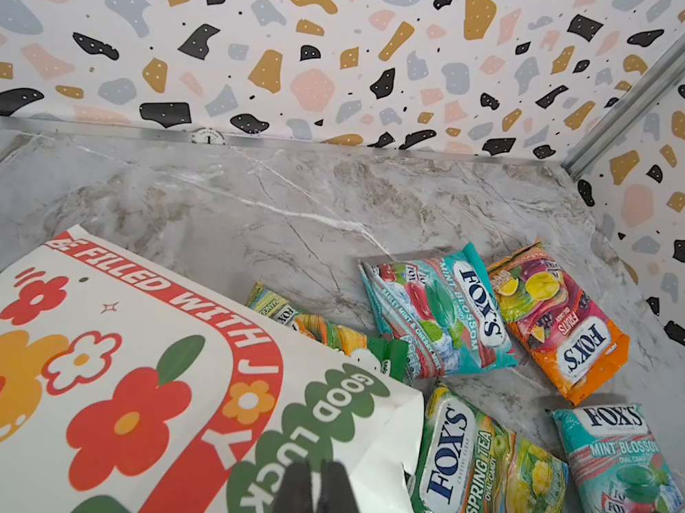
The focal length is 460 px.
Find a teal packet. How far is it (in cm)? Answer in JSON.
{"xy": [434, 300], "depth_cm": 47.3}
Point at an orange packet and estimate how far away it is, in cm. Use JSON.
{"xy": [562, 326], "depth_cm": 51.9}
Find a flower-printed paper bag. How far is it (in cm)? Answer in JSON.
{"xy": [38, 467], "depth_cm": 13.8}
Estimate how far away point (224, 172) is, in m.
0.53
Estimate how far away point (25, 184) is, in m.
0.44
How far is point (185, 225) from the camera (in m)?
0.47
